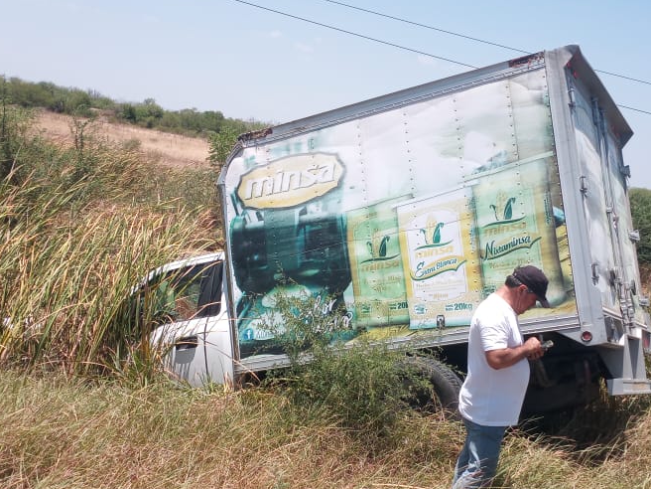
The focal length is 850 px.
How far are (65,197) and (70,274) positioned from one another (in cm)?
164

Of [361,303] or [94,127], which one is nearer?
[361,303]

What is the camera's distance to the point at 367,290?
7104 mm

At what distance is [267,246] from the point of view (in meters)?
7.66

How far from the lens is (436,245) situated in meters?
6.84

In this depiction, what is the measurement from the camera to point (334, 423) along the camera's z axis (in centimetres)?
615

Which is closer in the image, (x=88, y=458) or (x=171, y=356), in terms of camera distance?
(x=88, y=458)

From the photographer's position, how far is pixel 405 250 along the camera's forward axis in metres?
6.96

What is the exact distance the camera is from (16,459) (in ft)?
15.5

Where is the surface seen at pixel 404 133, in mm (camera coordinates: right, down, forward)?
(655, -910, 7102)

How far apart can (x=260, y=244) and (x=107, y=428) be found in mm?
2658

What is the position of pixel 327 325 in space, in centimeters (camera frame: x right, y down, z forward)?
(2, 66, 691)

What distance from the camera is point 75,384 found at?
23.4 feet

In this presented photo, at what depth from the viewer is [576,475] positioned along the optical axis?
585 cm

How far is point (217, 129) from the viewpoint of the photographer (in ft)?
130

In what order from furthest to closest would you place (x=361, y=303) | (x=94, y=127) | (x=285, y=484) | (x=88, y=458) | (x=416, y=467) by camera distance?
(x=94, y=127) → (x=361, y=303) → (x=416, y=467) → (x=88, y=458) → (x=285, y=484)

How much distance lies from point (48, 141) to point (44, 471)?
10852mm

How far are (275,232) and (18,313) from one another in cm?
237

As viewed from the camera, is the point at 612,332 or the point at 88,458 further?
the point at 612,332

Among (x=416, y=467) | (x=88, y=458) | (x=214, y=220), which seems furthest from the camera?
(x=214, y=220)

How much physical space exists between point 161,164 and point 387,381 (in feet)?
44.6

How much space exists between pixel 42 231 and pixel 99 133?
1428 centimetres

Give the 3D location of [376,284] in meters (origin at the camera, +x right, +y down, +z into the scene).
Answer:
(0.43, 0.34, 7.07)
